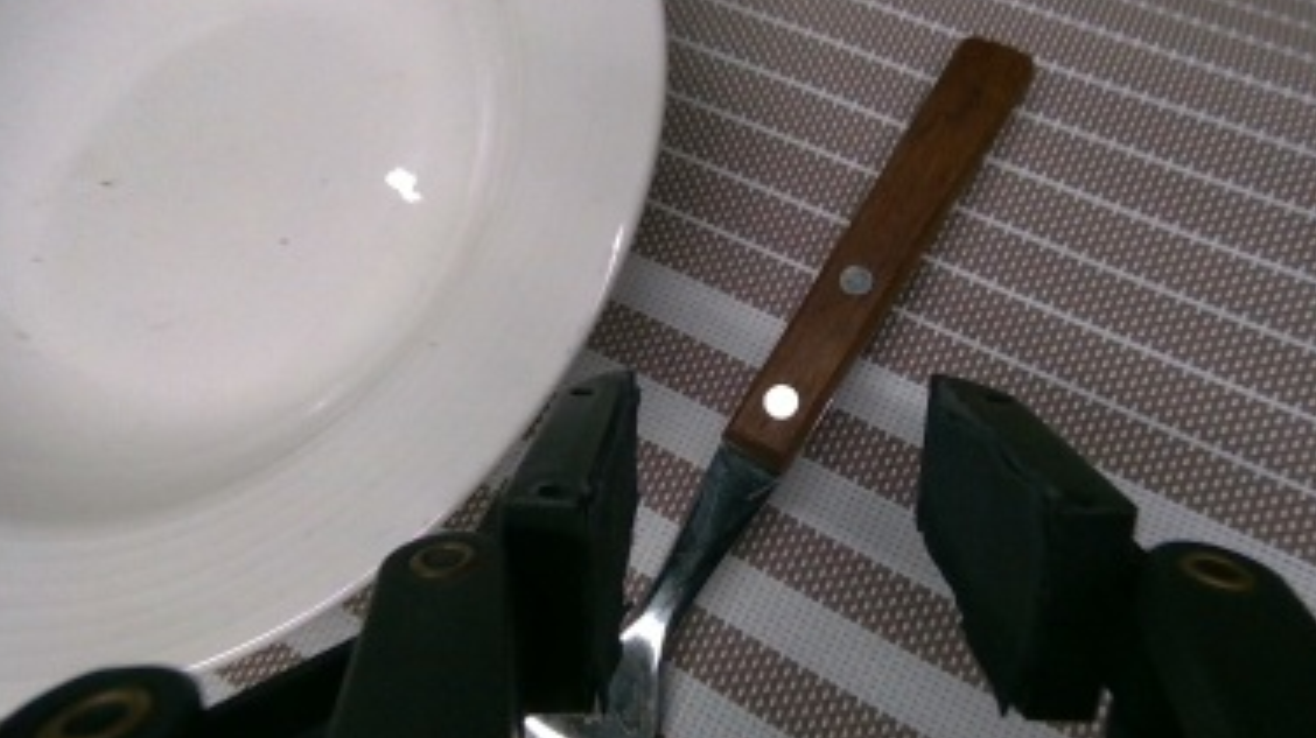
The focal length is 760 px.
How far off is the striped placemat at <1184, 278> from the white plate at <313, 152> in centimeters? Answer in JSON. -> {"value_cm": 19.3}
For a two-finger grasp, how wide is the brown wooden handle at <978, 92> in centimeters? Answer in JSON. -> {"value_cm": 1.5}
